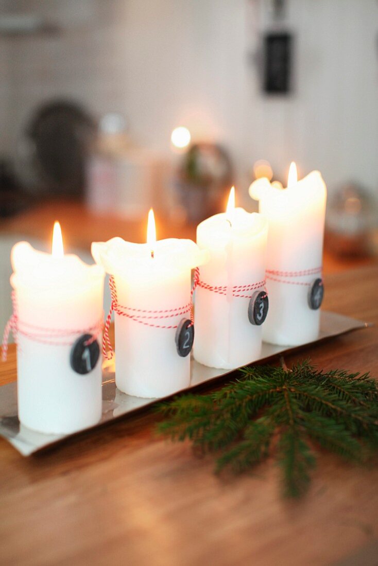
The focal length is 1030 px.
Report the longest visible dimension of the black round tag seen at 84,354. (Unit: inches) I'd guess 1.1 inches.
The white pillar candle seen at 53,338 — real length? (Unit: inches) Estimated 5.4 inches.
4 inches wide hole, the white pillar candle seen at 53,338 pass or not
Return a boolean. True
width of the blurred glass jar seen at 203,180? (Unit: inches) My estimate is 4.2 inches.
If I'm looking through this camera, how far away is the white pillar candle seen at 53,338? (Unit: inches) The camera is 27.0 inches from the white pillar candle seen at 53,338.
